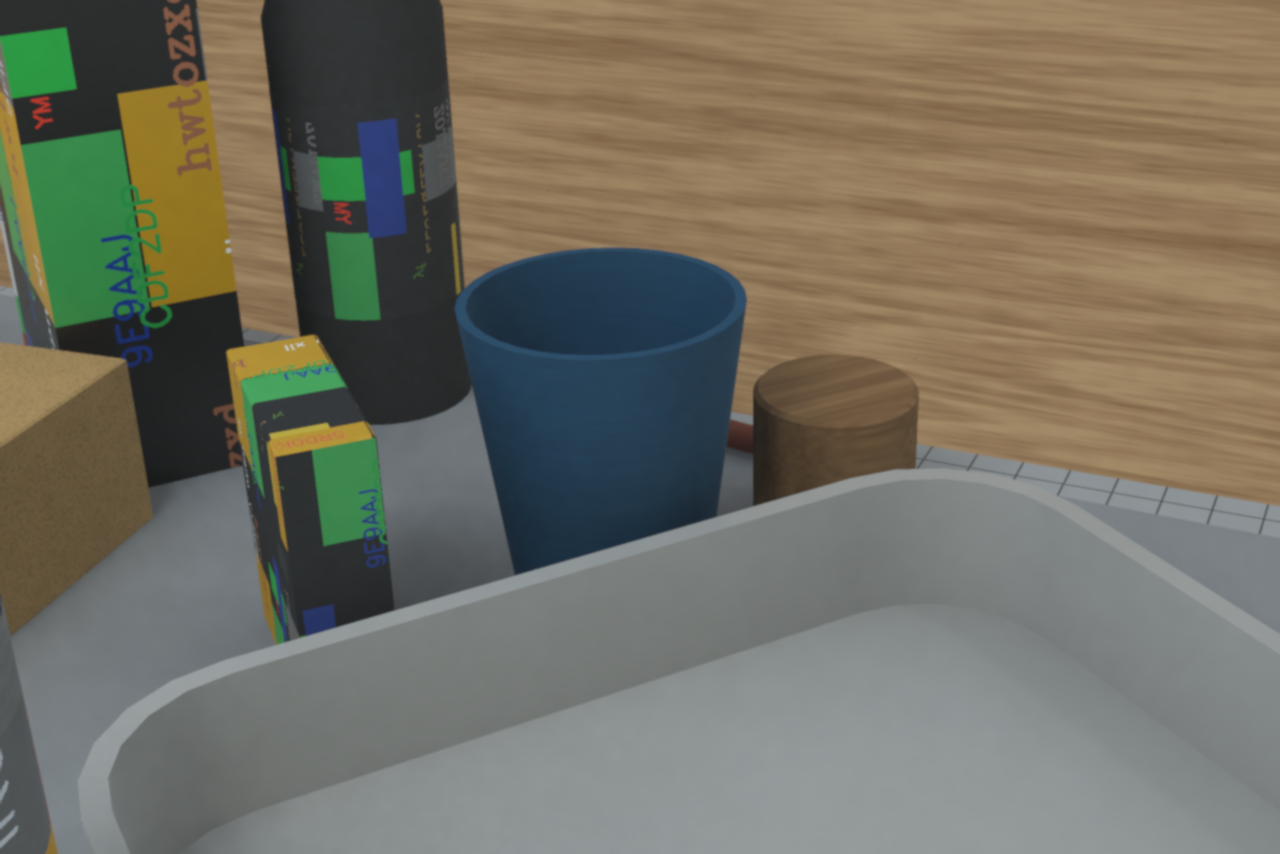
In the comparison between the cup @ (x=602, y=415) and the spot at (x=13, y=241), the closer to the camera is the cup @ (x=602, y=415).
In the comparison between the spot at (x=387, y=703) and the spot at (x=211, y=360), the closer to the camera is the spot at (x=387, y=703).
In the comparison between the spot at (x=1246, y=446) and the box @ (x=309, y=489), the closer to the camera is the box @ (x=309, y=489).
